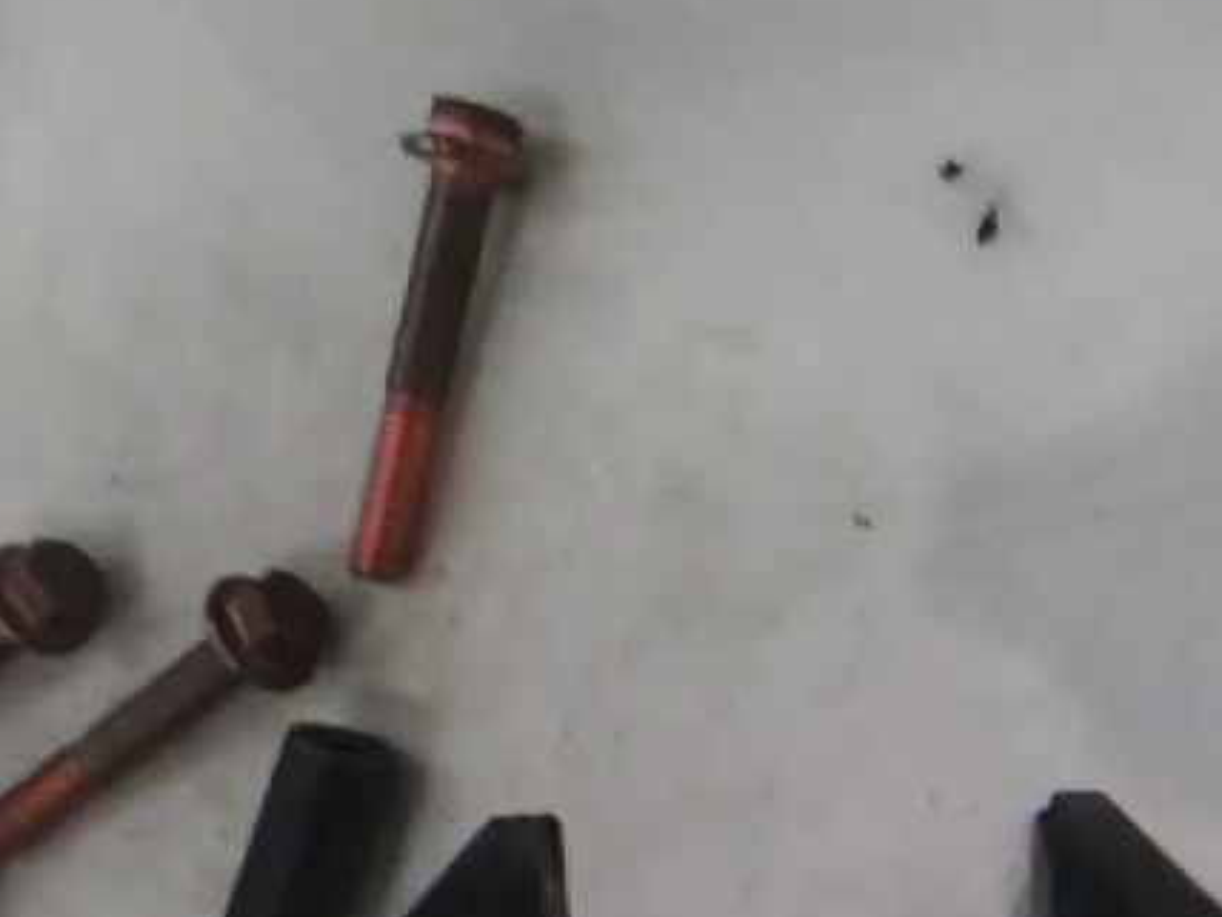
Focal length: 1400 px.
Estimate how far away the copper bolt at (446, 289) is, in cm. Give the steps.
True size: about 7.2 cm
Opposite edges: (414, 565), (468, 105)
Size in the image = sqrt((468 - 414)^2 + (565 - 105)^2) = 463 px
Depth = focal length * true size / size in the image = 1400 * 7.2 / 463 = 21.8 cm
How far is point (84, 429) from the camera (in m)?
0.24
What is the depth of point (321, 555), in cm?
23.0
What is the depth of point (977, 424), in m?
0.20
